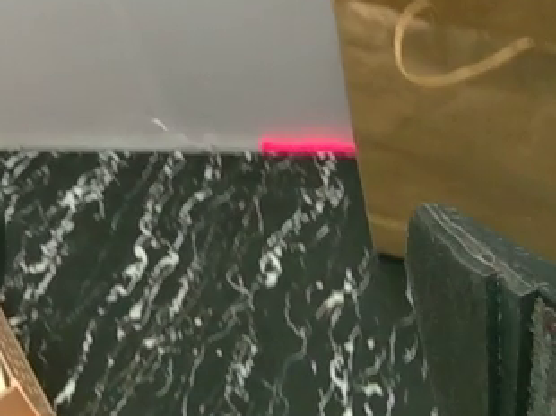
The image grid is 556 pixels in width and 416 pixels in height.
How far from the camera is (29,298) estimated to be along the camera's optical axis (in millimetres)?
858

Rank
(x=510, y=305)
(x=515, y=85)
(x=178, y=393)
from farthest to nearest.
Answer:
(x=178, y=393) → (x=515, y=85) → (x=510, y=305)

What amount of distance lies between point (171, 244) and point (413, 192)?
326 mm

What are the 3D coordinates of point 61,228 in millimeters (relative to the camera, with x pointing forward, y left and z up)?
(927, 286, -26)

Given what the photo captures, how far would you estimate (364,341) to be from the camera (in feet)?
2.310

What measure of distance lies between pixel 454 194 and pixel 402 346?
6.37 inches

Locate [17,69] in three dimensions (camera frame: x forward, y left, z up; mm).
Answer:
(976, 373, 198)

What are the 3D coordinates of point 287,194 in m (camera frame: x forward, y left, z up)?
(0.860, -0.011, 0.018)

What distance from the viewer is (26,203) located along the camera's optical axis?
0.981 metres

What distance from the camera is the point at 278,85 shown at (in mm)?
865

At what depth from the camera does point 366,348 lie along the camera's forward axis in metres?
0.699

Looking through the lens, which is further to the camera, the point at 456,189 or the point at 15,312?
the point at 15,312

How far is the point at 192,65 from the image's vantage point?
88.1cm

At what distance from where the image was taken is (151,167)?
3.153 feet

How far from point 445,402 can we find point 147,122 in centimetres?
89.3

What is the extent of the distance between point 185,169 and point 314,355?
34.2 centimetres

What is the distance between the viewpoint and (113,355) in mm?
769

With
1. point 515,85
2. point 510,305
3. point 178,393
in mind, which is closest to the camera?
point 510,305

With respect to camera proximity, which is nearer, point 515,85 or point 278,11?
point 515,85

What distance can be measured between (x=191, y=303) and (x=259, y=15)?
335mm

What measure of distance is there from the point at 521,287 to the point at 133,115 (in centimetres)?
92.7

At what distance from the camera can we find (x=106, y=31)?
87.5cm

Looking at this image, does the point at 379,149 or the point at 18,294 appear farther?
the point at 18,294
